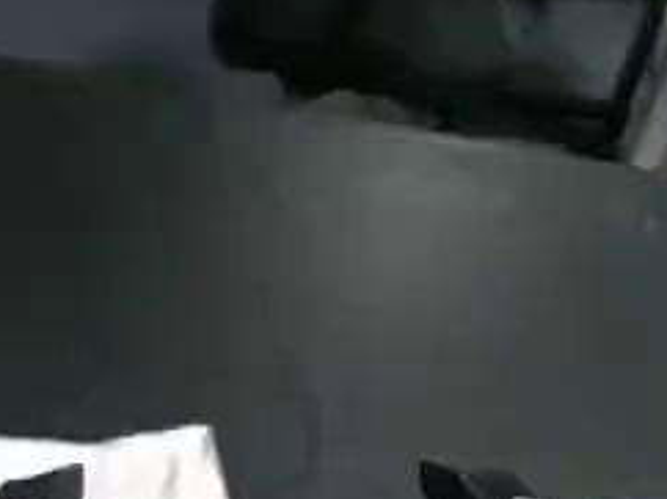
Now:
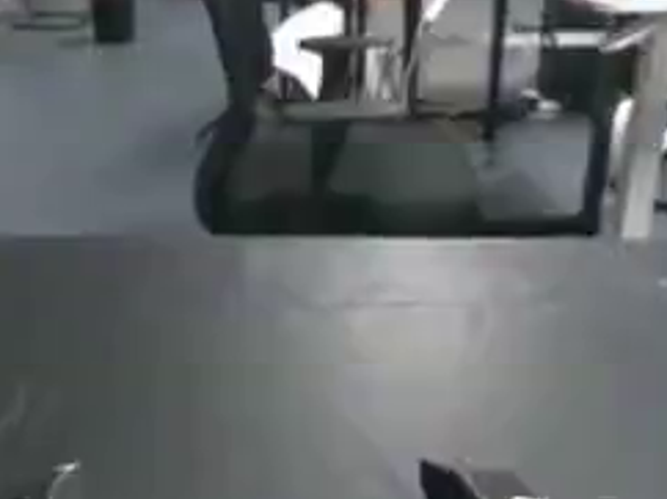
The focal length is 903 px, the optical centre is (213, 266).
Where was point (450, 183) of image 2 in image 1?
[481, 51]
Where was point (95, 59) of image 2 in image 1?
out of view
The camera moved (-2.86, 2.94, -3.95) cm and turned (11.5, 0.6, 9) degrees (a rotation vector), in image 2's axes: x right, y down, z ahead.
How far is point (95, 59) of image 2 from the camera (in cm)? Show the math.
In image 1: out of view, so can't triangulate
Depth ≈ 487.1 cm
